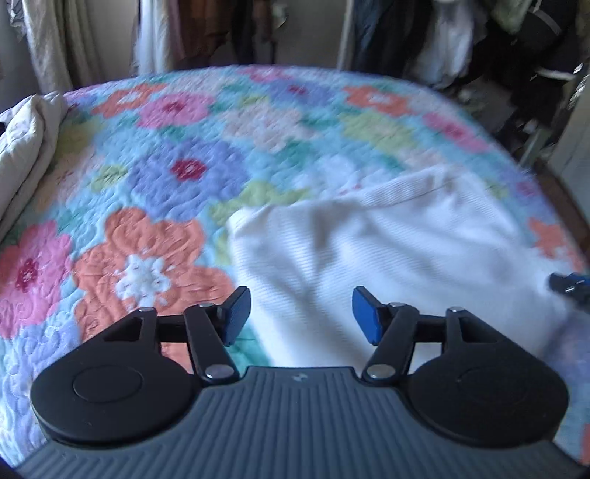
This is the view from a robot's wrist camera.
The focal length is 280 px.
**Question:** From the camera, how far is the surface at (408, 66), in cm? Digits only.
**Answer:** 95.3

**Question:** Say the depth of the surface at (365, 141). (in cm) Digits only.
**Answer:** 41.9

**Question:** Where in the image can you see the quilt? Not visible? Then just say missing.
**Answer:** (258, 122)

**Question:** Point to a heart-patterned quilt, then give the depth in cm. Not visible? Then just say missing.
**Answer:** missing

